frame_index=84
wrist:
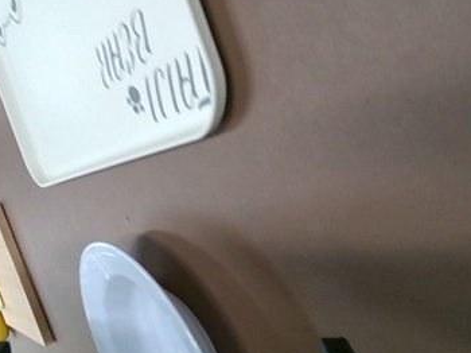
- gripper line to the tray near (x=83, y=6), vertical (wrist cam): up by 14.2 centimetres
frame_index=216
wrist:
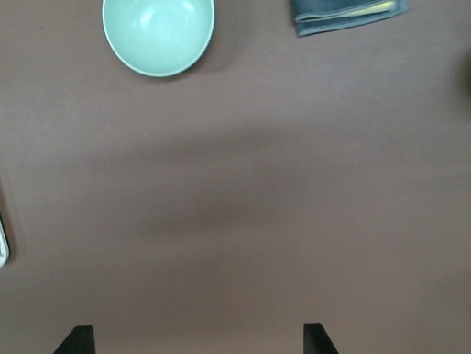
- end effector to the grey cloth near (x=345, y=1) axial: 27.9 centimetres
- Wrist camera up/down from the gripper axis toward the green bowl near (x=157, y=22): up
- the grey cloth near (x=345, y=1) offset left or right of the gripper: right by 15.6 centimetres
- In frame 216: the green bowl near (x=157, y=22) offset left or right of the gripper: left by 7.1 centimetres
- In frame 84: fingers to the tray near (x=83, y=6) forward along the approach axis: 22.3 centimetres
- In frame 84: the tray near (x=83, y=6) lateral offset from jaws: left by 7.1 centimetres
